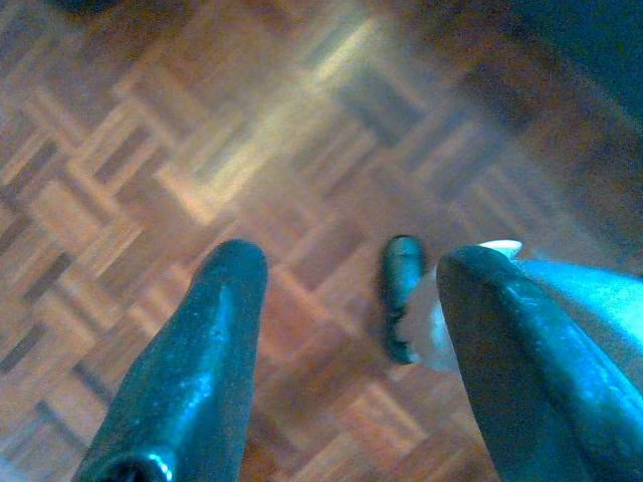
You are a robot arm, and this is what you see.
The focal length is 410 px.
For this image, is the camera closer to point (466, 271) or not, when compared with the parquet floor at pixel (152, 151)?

yes

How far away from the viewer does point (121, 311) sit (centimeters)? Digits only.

70.0

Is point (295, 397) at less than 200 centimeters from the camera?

yes

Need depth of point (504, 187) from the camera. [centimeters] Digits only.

63.8

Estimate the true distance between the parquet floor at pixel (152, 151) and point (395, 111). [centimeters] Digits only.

40.9

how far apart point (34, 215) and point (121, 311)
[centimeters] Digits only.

23.0

